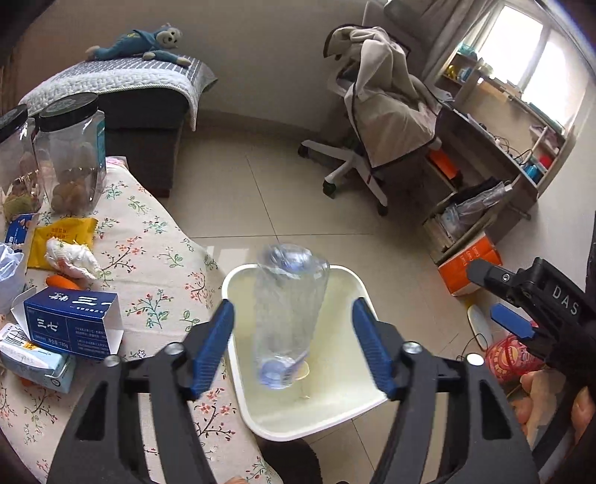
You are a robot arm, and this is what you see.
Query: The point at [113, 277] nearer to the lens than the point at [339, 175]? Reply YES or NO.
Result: YES
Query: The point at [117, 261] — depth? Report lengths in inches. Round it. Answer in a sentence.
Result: The scene depth at the point at [117, 261] is 9 inches.
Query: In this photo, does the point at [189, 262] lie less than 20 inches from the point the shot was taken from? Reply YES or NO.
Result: YES
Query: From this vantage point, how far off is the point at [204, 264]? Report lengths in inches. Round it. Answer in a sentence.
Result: In camera coordinates, the point at [204, 264] has a depth of 12 inches.
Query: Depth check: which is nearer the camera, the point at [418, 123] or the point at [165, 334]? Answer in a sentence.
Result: Weighing the point at [418, 123] against the point at [165, 334] for camera distance, the nearer is the point at [165, 334].
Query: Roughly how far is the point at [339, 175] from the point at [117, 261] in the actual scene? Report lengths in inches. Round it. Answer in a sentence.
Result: A straight line from the point at [339, 175] to the point at [117, 261] would be 38 inches long.
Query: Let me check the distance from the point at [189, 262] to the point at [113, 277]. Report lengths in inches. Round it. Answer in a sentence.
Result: A string stretched from the point at [189, 262] to the point at [113, 277] would measure 4 inches.
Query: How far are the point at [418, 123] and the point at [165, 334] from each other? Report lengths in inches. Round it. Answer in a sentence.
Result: The point at [165, 334] lies at a distance from the point at [418, 123] of about 37 inches.
